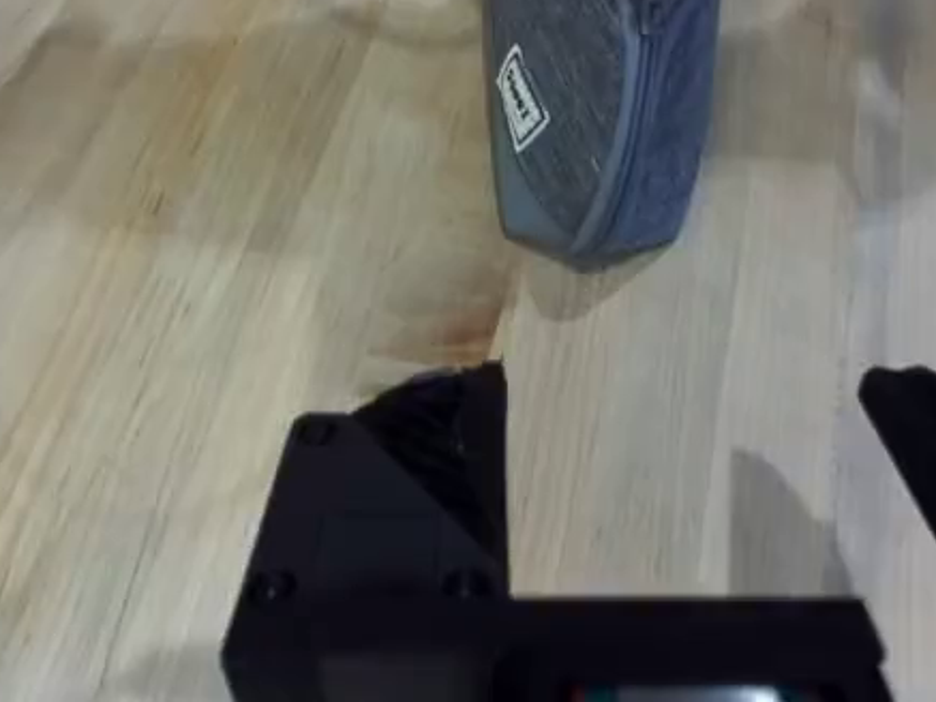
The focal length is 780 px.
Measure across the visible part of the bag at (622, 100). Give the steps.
Actual size: about 8.6 cm
Edge pixels: (489, 100), (710, 100)
Apparent size = 710 - 489 = 221 px
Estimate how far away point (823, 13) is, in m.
0.393
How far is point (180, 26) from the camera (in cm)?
35.3
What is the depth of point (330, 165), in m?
0.331
